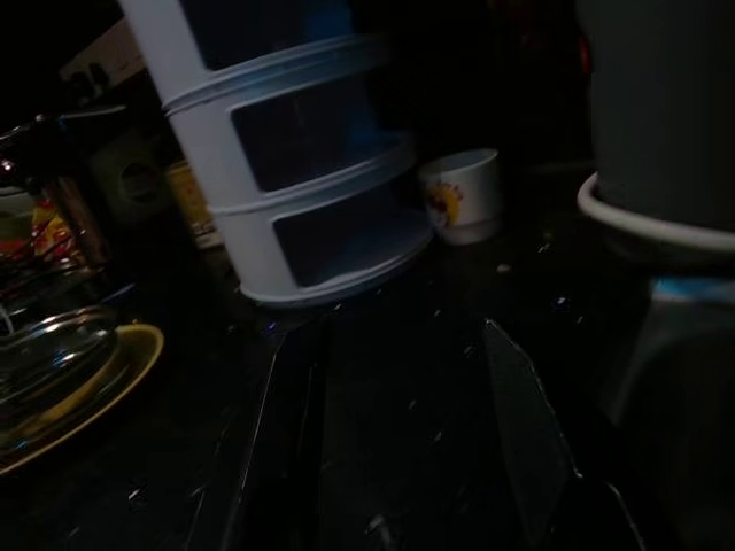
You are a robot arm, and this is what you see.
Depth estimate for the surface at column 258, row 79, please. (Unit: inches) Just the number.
16.0
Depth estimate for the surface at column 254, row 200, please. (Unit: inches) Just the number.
17.6
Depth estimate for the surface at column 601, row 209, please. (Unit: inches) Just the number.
14.0
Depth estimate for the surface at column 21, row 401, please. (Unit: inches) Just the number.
14.5
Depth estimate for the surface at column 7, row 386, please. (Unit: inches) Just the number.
15.4
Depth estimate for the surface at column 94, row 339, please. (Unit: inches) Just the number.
17.0
